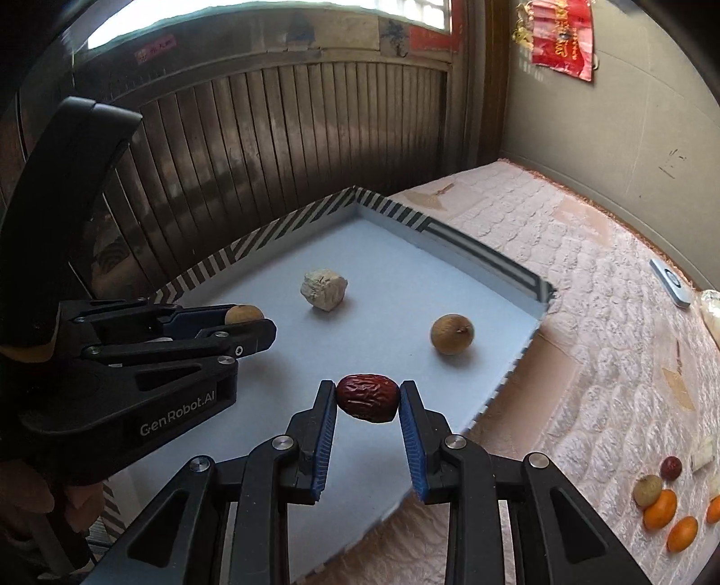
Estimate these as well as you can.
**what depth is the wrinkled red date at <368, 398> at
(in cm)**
10.9

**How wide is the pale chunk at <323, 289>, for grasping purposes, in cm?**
3.2

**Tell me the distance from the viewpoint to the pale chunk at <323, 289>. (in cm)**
18.7

